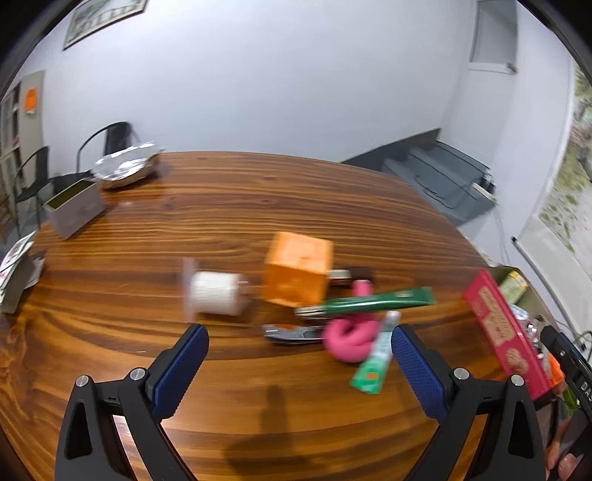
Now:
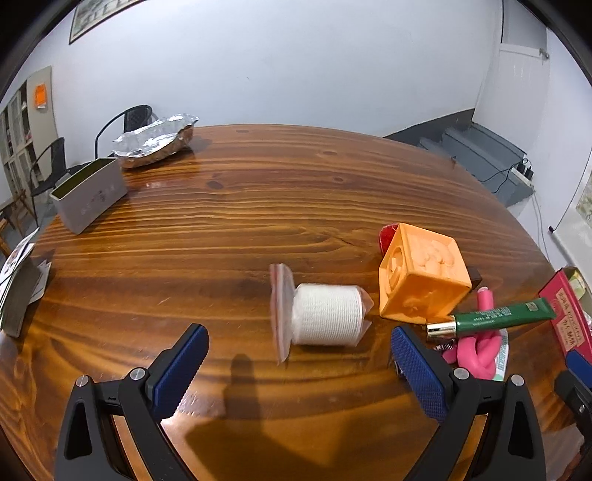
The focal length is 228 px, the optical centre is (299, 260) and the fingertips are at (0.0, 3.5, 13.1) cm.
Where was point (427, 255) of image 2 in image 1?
[294, 253]
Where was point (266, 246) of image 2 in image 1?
[192, 252]
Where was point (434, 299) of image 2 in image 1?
[302, 287]
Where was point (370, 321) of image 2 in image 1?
[250, 300]
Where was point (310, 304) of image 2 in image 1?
[201, 284]
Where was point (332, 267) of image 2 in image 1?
[237, 266]
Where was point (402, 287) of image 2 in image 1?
[271, 276]
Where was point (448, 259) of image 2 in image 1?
[313, 255]
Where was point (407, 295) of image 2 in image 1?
[278, 283]
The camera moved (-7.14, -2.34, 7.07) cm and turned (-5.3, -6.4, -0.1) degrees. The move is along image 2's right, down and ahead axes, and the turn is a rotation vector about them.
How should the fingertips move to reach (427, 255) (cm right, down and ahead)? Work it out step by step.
In image 1: (294, 253)
Lens distortion: too large to triangulate
Depth ≈ 14.0 cm
Right of the camera ≈ 8.9 cm
Down from the camera ≈ -0.3 cm
Offset = (right, down, depth) - fingertips = (8.9, -0.3, 14.0) - (0.0, 3.5, 13.1) = (8.9, -3.8, 0.9) cm
Between the fingers? no
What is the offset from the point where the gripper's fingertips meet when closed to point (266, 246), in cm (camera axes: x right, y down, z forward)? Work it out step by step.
In image 1: (192, 252)
Lens distortion: too large to triangulate
Depth ≈ 20.5 cm
Right of the camera = (x - centre x) · depth / focal length = (266 - 299) · 20.5 / 228 = -3.0 cm
Down from the camera = (y - centre y) · depth / focal length = (246 - 260) · 20.5 / 228 = -1.3 cm
Offset = (right, down, depth) - fingertips = (-3.0, -1.3, 20.5) - (0.0, 3.5, 13.1) = (-3.0, -4.8, 7.4) cm
Between the fingers? no
